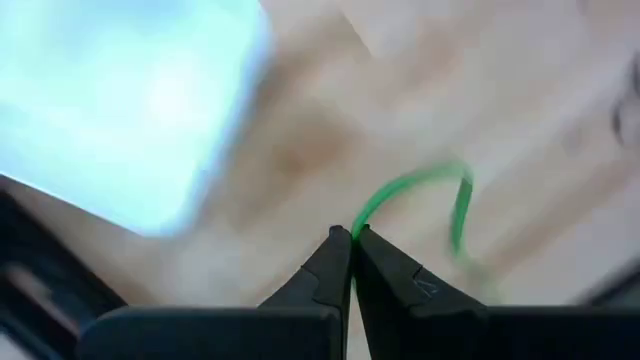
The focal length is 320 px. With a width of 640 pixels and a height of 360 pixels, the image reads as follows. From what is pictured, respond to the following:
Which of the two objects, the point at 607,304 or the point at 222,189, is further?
the point at 607,304

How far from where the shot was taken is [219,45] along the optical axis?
0.227 m

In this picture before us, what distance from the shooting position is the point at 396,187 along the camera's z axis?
0.846ft

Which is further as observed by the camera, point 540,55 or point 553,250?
point 553,250

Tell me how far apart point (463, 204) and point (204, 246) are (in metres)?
0.214

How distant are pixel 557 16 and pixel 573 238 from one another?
177 millimetres

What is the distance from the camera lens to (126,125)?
238 millimetres

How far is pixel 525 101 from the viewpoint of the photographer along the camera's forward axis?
247 mm

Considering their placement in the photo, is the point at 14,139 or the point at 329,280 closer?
the point at 329,280

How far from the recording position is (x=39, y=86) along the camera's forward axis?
9.04 inches

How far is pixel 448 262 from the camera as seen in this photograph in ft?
0.893

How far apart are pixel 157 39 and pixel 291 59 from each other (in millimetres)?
95

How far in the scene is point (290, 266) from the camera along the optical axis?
269mm

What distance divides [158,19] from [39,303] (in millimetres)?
240

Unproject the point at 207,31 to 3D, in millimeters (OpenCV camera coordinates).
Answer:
(-81, -106, 225)

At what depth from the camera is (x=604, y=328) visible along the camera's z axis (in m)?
0.035

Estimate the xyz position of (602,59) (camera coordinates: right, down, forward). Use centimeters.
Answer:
(21.1, -9.4, 24.2)
